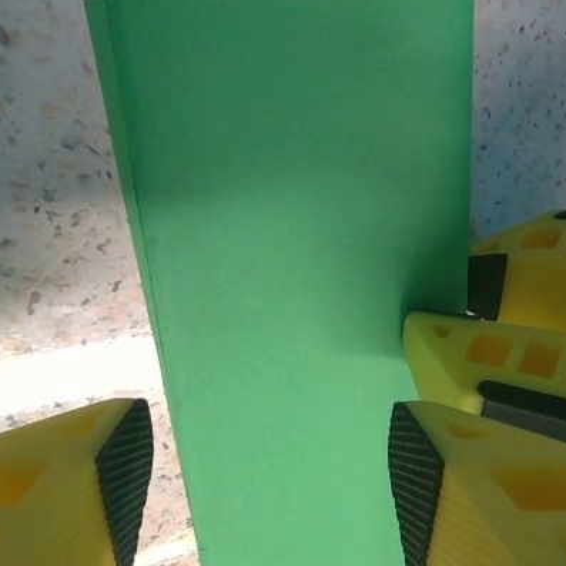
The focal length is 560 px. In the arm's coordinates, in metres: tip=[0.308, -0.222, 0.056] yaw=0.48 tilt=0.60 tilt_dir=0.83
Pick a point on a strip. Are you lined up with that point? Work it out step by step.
Strip: at (291, 238)
Where the gripper would land if lowered straight down: (165, 323)
Gap right in the picture ~ 0.034 m
Gap up in the picture ~ 0.016 m
Picture right, in the arm's axes = (cos(yaw), sin(yaw)) = (cos(0.48), sin(0.48)) = (0.887, 0.462)
Picture up, in the arm's axes = (-sin(yaw), cos(yaw)) = (-0.462, 0.887)
Move = gap right * picture right + gap up * picture up = 0.034 * (0.887, 0.462) + 0.016 * (-0.462, 0.887) = (0.023, 0.030) m
Target = tip + move = (0.308, -0.222) + (0.023, 0.030) = (0.331, -0.192) m
Length of the move = sqrt(0.023**2 + 0.030**2) = 0.038 m
Lined up (within 0.02 m)? 0.038 >= 0.02, so no
